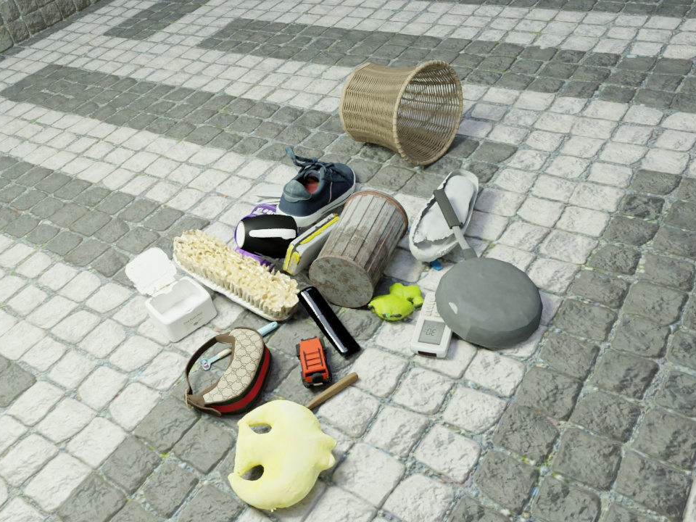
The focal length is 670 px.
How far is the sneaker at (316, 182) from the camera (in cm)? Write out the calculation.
Opposite edges: (287, 154), (355, 176)
Actual size parallel to the image plane ≈ 15.1 cm
Apparent size = sqrt((355 - 287)^2 + (176 - 154)^2) = 71 px
Depth = focal length * actual size / apparent size = 670 * 15.1 / 71 = 142.5 cm
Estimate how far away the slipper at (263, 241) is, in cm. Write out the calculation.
Opposite edges: (277, 206), (240, 255)
Actual size parallel to the image plane ≈ 12.4 cm
Apparent size = sqrt((277 - 240)^2 + (255 - 206)^2) = 61 px
Depth = focal length * actual size / apparent size = 670 * 12.4 / 61 = 136.2 cm
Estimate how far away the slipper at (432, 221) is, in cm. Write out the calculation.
Opposite edges: (474, 174), (417, 260)
Actual size parallel to the image plane ≈ 20.2 cm
Apparent size = sqrt((474 - 417)^2 + (260 - 174)^2) = 103 px
Depth = focal length * actual size / apparent size = 670 * 20.2 / 103 = 131.4 cm
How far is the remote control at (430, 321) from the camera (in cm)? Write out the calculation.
Opposite edges: (434, 293), (416, 353)
Actual size parallel to the image plane ≈ 10.6 cm
Apparent size = sqrt((434 - 416)^2 + (353 - 293)^2) = 63 px
Depth = focal length * actual size / apparent size = 670 * 10.6 / 63 = 112.7 cm
